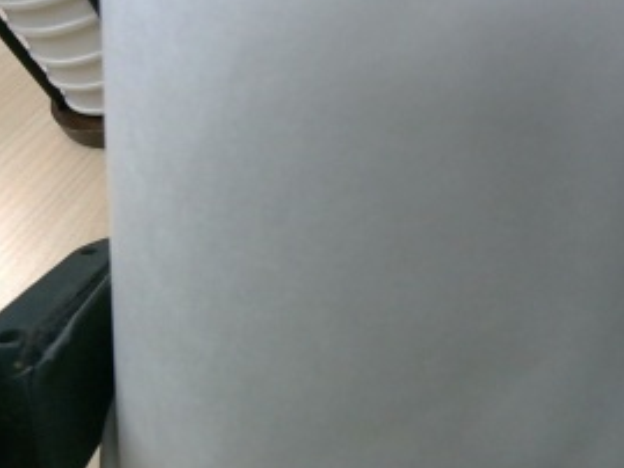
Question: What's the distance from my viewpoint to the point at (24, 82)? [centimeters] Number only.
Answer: 33.8

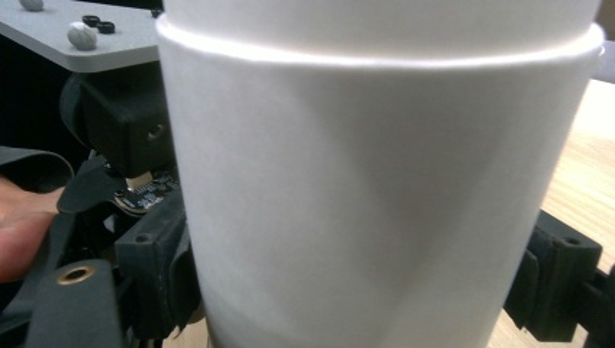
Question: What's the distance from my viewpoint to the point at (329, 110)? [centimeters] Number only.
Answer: 4.1

